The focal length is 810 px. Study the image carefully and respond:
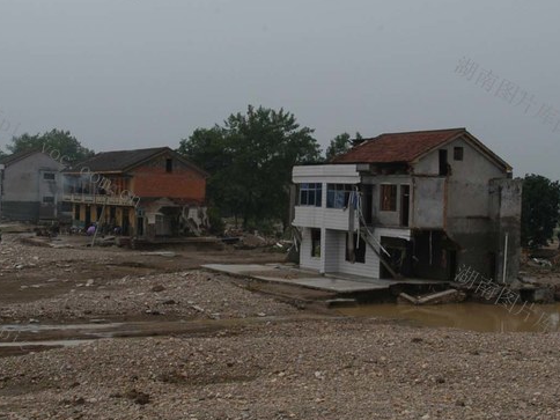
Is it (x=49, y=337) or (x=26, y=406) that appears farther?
(x=49, y=337)

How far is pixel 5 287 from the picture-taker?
29.9m

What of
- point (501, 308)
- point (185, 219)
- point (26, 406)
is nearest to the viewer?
point (26, 406)

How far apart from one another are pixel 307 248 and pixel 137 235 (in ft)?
57.5

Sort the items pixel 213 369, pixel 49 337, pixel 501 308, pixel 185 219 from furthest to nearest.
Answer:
1. pixel 185 219
2. pixel 501 308
3. pixel 49 337
4. pixel 213 369

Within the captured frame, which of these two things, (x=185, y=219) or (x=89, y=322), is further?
(x=185, y=219)

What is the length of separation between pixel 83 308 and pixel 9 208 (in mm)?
46339

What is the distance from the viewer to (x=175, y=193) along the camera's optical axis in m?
53.9

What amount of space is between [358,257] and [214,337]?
15120 mm

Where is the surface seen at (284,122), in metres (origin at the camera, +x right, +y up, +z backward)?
(0.29, 5.85, -53.64)

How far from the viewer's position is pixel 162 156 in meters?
53.1

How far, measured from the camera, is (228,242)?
5103cm

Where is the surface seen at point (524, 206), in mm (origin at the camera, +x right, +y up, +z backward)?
(14334, 198, -46505)

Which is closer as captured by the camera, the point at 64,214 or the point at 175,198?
the point at 175,198

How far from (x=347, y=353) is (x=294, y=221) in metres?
21.5

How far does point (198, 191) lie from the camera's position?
182 feet

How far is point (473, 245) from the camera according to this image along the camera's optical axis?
32673 millimetres

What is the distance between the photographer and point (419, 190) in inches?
1231

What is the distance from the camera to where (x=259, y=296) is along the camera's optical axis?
29225 mm

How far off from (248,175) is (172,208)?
17.9 ft

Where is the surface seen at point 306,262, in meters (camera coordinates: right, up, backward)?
(1.22, -2.41, -37.26)

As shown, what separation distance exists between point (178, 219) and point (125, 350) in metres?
36.3

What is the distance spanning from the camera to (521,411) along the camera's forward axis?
37.9 ft
